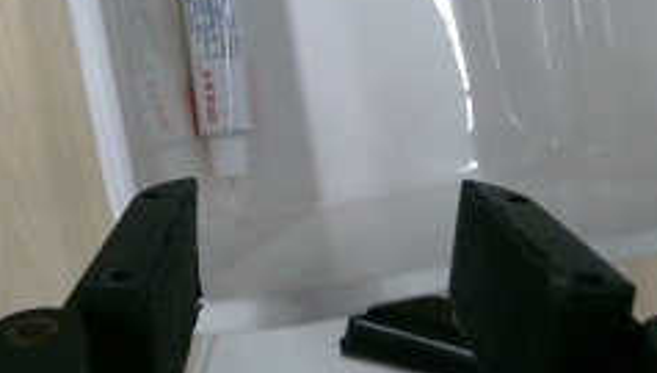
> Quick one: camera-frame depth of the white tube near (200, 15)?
about 24.6 cm
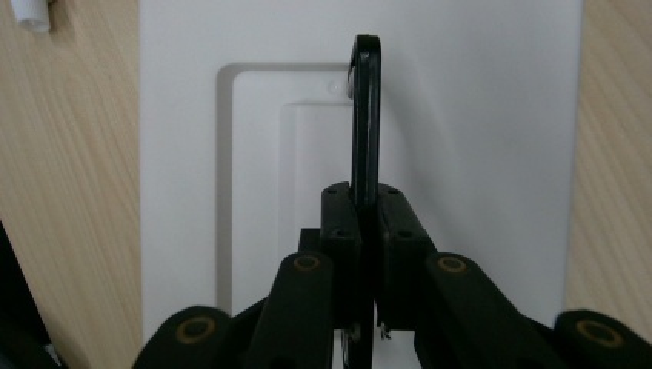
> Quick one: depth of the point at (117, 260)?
about 18.9 cm
